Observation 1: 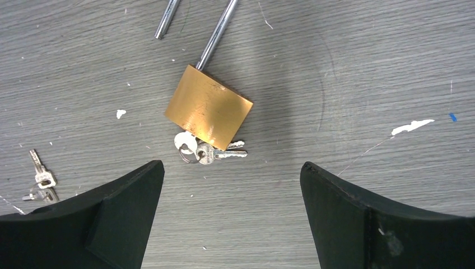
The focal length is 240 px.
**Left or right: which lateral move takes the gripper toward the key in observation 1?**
Left.

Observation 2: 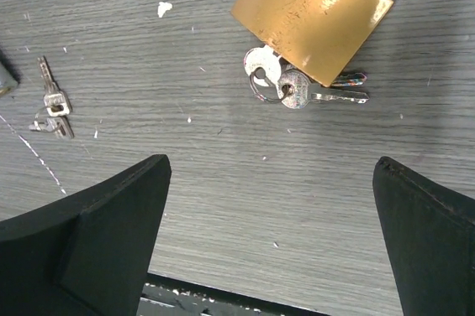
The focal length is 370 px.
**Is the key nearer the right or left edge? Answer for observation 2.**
Left.

